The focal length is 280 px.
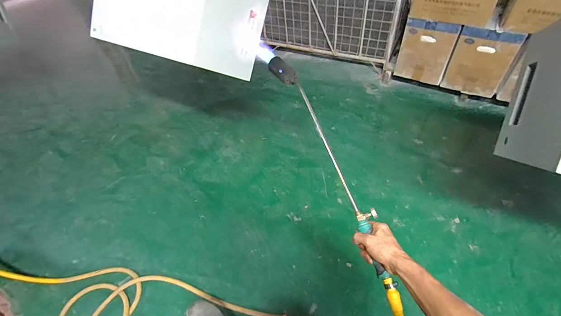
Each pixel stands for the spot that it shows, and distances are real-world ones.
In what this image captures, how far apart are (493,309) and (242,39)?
1.319 meters

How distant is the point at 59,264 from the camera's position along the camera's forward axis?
122.9cm

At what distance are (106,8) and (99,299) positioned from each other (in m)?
1.132

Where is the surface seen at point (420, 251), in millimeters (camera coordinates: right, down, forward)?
(588, 391, 1174)

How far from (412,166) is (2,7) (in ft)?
7.480

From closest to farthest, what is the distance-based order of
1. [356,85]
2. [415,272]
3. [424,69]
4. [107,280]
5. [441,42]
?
[415,272] → [107,280] → [441,42] → [424,69] → [356,85]

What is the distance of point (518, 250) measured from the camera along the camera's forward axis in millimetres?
1143

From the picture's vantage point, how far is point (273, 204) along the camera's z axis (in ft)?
4.518

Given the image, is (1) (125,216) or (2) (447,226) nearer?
(2) (447,226)

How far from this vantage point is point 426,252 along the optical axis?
3.832ft

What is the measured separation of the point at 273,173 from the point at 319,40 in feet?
3.734

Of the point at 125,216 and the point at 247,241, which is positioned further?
the point at 125,216

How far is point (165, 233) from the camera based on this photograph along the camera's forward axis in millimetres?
1325

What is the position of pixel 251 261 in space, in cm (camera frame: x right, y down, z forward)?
(-12.3, 44.3, 119.4)

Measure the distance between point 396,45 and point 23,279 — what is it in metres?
2.369

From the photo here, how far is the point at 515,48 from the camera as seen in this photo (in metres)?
1.356

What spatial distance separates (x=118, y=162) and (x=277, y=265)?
1178 millimetres

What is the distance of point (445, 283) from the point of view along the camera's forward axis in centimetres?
108.2

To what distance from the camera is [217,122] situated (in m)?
1.820

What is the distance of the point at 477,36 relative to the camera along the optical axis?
143.0 cm

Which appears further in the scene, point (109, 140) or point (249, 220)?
point (109, 140)

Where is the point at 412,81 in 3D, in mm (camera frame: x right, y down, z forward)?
(856, -496, 1804)

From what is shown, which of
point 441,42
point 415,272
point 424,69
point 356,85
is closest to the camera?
point 415,272
